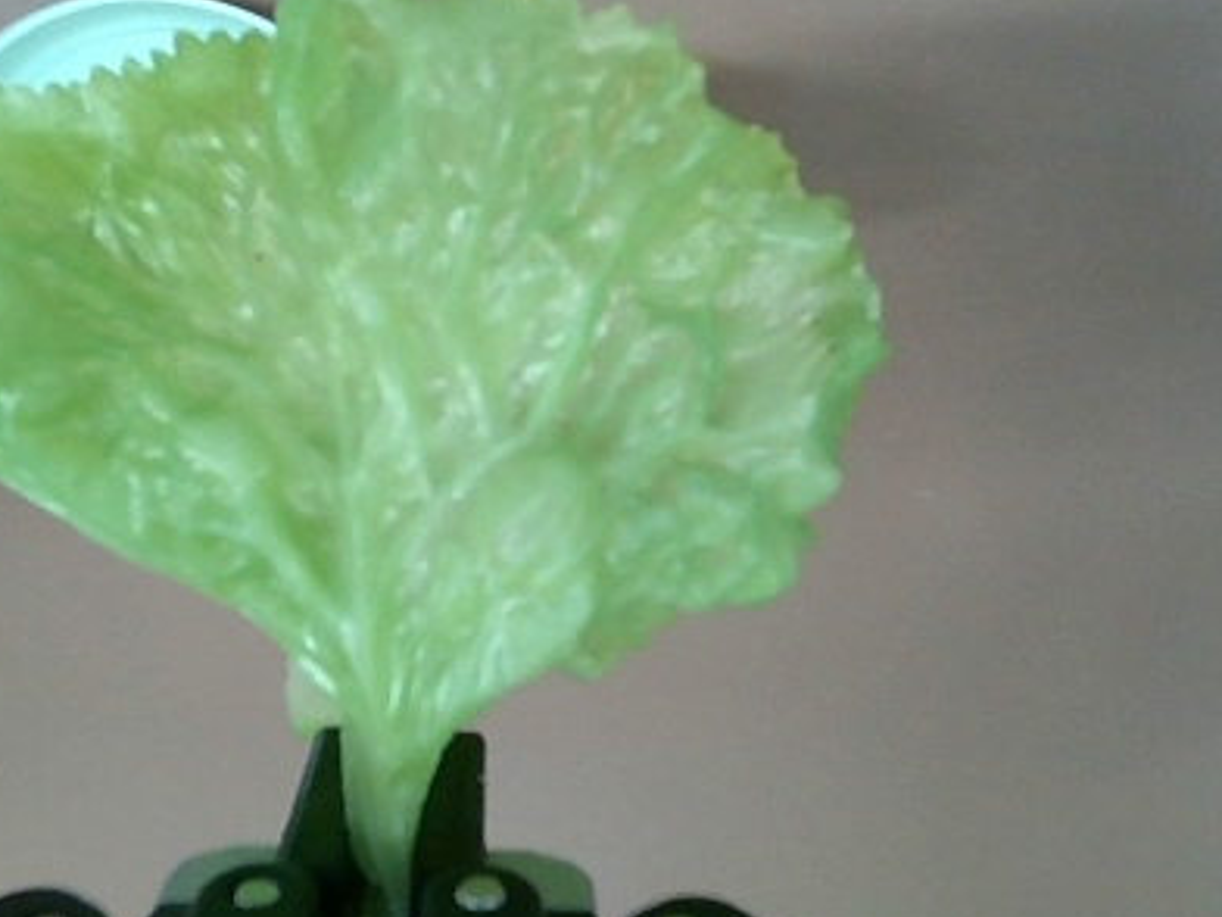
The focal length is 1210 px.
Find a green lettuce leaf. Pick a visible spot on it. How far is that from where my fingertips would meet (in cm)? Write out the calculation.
Where the fingertips would meet: pixel (405, 806), depth ≈ 16.4 cm
Green lettuce leaf: pixel (403, 316), depth ≈ 12.9 cm
Forward = object depth - fingertip depth = 12.9 - 16.4 = -3.5 cm
Right of the fingertips ≈ 0.2 cm
Down from the fingertips ≈ -6.5 cm
Total distance = sqrt(forward^2 + right^2 + down^2) = sqrt((-3.5)^2 + 0.2^2 + (-6.5)^2) = 7.4 cm
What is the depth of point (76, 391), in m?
0.127
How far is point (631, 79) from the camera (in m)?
0.130
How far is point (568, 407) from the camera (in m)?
0.132
